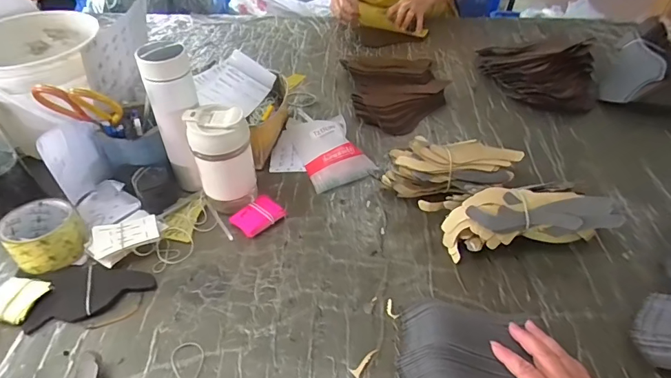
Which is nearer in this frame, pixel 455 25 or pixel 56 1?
pixel 455 25

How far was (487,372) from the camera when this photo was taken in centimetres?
43.3

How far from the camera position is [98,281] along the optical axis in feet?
1.785

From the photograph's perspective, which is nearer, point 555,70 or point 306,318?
point 306,318

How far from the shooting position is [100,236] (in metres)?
0.566

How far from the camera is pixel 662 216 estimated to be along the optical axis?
617 millimetres

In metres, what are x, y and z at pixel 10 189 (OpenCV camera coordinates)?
(-0.436, 0.000, 0.560)

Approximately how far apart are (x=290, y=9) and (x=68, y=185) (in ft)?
3.915

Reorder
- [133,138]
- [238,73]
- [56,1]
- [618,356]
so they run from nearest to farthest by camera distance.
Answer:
[618,356] < [133,138] < [238,73] < [56,1]

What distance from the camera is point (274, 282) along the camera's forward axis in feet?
1.809

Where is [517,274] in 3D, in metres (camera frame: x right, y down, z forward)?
(0.243, 0.114, 0.558)

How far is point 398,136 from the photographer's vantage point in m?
0.790

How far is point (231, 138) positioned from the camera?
1.840 feet

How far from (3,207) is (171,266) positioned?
24.4 centimetres

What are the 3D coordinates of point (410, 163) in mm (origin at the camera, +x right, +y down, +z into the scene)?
(115, -38, 637)

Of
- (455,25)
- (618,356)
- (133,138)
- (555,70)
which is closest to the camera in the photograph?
(618,356)

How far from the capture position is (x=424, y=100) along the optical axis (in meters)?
0.851

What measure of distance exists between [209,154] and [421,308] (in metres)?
0.346

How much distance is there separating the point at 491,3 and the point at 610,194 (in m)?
2.273

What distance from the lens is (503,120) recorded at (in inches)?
32.74

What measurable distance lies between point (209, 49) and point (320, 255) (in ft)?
2.339

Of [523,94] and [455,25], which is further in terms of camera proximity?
[455,25]

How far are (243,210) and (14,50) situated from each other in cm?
50.7
